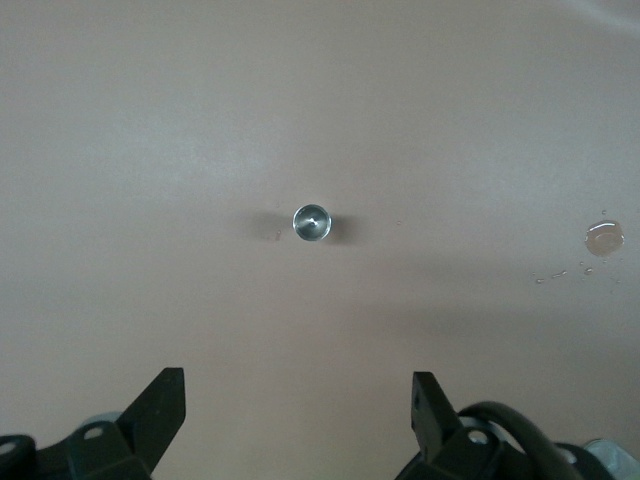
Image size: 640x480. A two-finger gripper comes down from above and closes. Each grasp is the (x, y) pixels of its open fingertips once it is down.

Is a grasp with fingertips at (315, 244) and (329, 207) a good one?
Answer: Yes

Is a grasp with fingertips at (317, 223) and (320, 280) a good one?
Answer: No

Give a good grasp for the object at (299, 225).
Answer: [[289, 213], [335, 230]]

